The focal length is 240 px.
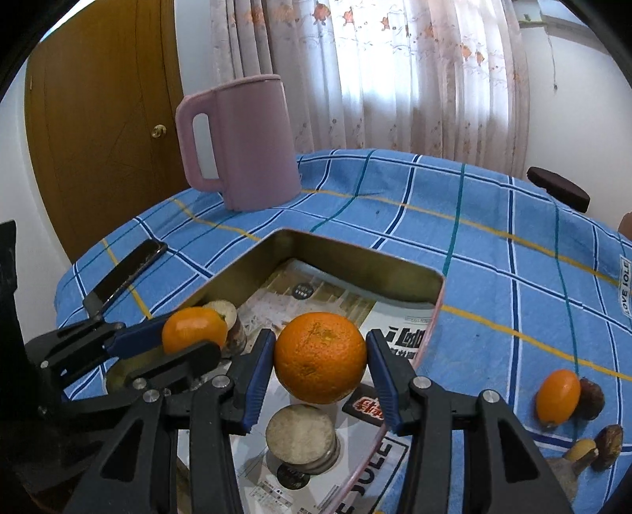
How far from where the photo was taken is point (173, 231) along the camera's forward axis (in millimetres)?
343

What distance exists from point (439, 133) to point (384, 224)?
1.156m

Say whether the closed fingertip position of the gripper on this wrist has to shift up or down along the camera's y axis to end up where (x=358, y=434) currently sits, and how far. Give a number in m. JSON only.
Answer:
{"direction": "down", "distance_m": 0.056}

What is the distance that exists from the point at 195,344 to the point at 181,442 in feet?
0.264

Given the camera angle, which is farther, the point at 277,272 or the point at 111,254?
the point at 111,254

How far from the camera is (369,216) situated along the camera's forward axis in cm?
31.0

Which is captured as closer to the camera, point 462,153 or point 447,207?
point 447,207

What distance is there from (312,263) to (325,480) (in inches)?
6.94

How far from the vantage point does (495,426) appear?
47mm

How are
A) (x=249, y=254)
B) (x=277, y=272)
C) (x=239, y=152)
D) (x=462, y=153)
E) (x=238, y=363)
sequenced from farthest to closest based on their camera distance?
1. (x=462, y=153)
2. (x=239, y=152)
3. (x=277, y=272)
4. (x=249, y=254)
5. (x=238, y=363)

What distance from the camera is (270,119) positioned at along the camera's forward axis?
30.0 cm

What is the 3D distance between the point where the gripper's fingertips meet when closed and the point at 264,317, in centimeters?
7.9

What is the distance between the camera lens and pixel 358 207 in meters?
0.332

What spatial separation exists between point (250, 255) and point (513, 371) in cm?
22.6

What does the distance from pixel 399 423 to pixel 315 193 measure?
37.4 cm

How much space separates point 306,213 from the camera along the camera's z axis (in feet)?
1.082

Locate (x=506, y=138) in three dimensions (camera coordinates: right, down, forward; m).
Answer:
(1.463, -1.039, 1.244)

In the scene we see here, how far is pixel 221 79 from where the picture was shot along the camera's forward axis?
0.608m

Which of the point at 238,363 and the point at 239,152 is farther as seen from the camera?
the point at 239,152

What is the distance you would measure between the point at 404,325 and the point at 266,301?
0.382 ft

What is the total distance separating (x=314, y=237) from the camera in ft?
0.662

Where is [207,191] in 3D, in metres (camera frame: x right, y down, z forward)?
(-0.176, -0.129, 0.342)

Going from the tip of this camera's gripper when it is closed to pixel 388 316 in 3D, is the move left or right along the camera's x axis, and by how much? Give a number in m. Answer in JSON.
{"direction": "right", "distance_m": 0.052}

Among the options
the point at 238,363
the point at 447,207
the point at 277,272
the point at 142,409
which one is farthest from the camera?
the point at 447,207

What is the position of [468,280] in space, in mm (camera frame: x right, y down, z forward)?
(142, 8, 198)

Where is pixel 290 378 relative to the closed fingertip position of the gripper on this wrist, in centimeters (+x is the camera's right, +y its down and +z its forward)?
(-1.3, 1.0, -3.0)

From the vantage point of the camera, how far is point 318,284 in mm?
215
